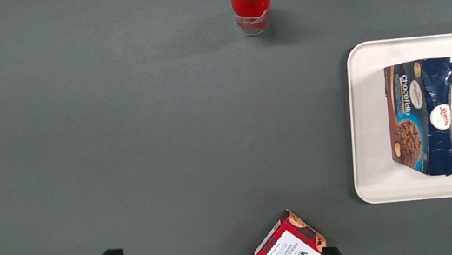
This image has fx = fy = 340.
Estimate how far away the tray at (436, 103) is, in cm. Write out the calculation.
Actual span ≈ 27.0 cm
Edges: (431, 36), (445, 196)
Span in the image = sqrt((445 - 431)^2 + (196 - 36)^2) = 161 px
Depth = focal length * actual span / span in the image = 340 * 27.0 / 161 = 57.0 cm
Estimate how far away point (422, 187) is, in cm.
57.1
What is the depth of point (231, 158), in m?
0.580
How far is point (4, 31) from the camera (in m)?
0.561
